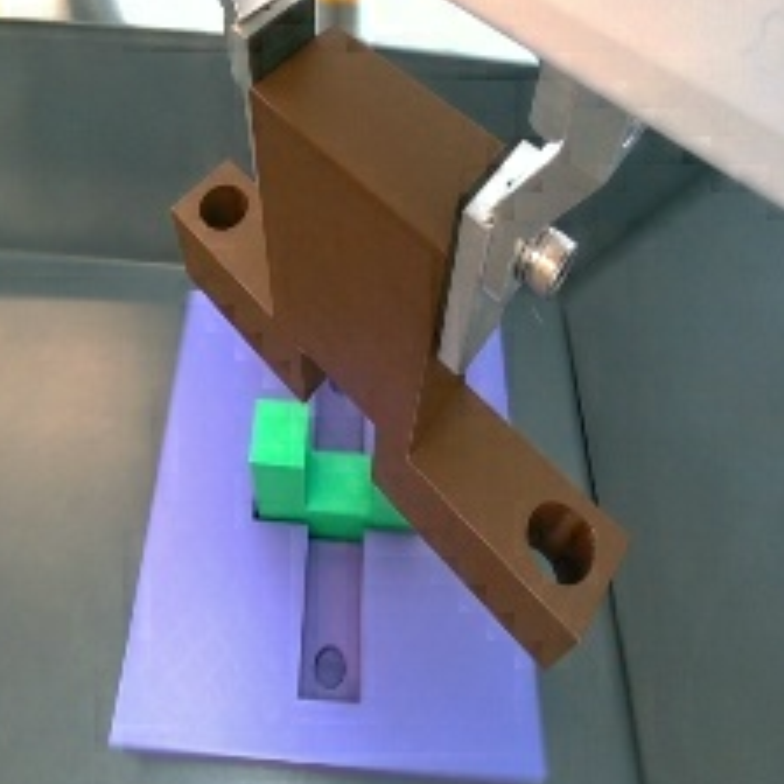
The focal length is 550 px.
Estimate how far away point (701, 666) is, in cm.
31.8
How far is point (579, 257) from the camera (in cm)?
45.7
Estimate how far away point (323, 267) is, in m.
0.145
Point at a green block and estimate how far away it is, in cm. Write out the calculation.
Location: (278, 446)
Endpoints: (249, 458), (305, 461)
Apparent size = sqrt((305 - 249)^2 + (461 - 458)^2) = 56 px
Physical size ≈ 3.0 cm
Depth = focal length * physical size / apparent size = 550 * 3.0 / 56 = 29.5 cm
